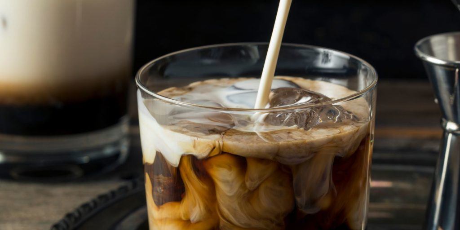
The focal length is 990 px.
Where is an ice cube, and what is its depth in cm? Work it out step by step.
Position in the image: (304, 114)
Edge pixels: (269, 103), (356, 117)
Apparent span = sqrt((356 - 269)^2 + (117 - 103)^2) = 88 px
Physical span ≈ 3.0 cm
Distance = focal length * physical span / apparent span = 990 * 3.0 / 88 = 33.8 cm
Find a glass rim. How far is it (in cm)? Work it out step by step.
Position in the image: (254, 110)
Edge pixels: (135, 79), (376, 81)
Apparent span = sqrt((376 - 135)^2 + (81 - 79)^2) = 241 px
Physical span ≈ 8.4 cm
Distance = focal length * physical span / apparent span = 990 * 8.4 / 241 = 34.5 cm
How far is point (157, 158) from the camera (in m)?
0.36
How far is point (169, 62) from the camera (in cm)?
39.6
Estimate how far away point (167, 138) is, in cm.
34.7
